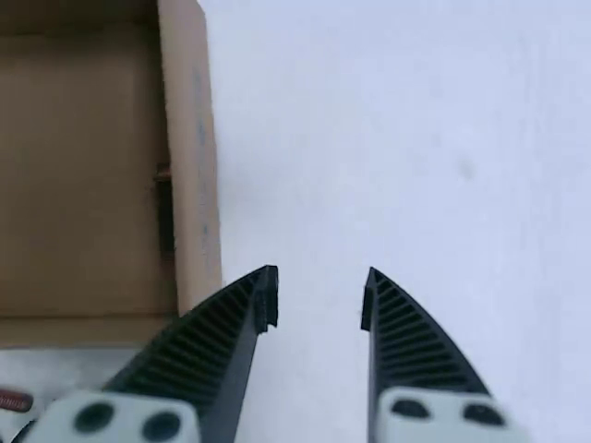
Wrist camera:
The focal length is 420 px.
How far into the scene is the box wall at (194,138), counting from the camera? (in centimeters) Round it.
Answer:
About 18 centimeters
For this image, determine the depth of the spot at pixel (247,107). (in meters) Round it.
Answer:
About 0.20 meters
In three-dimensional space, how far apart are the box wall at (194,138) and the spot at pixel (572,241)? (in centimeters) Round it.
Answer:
About 18 centimeters
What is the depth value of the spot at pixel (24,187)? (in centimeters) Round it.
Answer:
About 21 centimeters
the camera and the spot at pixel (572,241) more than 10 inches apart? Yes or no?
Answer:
No
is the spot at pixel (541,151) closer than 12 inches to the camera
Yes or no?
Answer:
Yes
